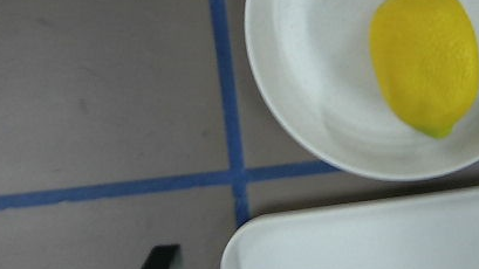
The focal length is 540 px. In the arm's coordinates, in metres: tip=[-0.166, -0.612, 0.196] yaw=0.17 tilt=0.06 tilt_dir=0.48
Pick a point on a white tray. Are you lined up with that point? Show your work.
White tray: pixel (408, 268)
Spot straight below the gripper: (307, 124)
Gap right in the picture ≈ 0.069 m
Gap up in the picture ≈ -0.108 m
Picture right, in the arm's axes = (cos(yaw), sin(yaw)) = (cos(0.17), sin(0.17)) = (0.986, 0.169)
Picture up, in the arm's axes = (-sin(yaw), cos(yaw)) = (-0.169, 0.986)
Move = gap right * picture right + gap up * picture up = 0.069 * (0.986, 0.169) + (-0.108) * (-0.169, 0.986) = (0.086, -0.095) m
Target = tip + move = (-0.166, -0.612) + (0.086, -0.095) = (-0.080, -0.707) m
Distance to move = sqrt(0.086^2 + (-0.095)^2) = 0.128 m
Lined up (within 0.02 m)? 0.128 >= 0.02, so no
